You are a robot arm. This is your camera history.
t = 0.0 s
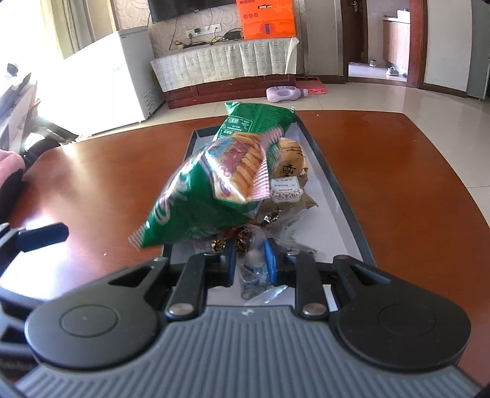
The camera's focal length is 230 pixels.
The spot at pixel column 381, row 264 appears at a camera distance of 0.182 meters.
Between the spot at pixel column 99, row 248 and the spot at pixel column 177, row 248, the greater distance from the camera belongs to the spot at pixel column 99, row 248.
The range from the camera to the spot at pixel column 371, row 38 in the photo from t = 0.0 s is 2.497 meters.
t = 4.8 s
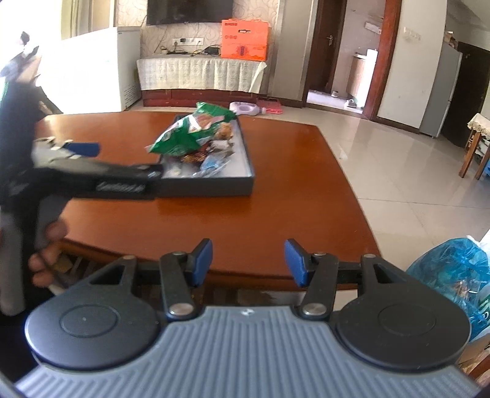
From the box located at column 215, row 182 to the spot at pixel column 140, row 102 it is 2.309 meters.
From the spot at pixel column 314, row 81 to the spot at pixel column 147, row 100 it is 2.727 meters.
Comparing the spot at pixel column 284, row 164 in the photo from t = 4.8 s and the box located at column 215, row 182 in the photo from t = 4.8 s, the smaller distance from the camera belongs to the box located at column 215, row 182 in the photo from t = 4.8 s.
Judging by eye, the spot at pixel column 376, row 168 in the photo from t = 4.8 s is 1.505 meters from the camera.
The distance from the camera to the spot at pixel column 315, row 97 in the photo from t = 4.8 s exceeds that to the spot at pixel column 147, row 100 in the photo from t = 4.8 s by 1.027 meters.
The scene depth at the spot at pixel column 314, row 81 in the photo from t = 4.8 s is 3.430 meters.
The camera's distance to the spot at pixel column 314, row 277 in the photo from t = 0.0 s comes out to 0.073 meters.
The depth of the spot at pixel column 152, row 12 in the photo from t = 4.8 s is 1.691 meters.
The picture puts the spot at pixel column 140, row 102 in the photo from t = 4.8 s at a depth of 2.142 meters.
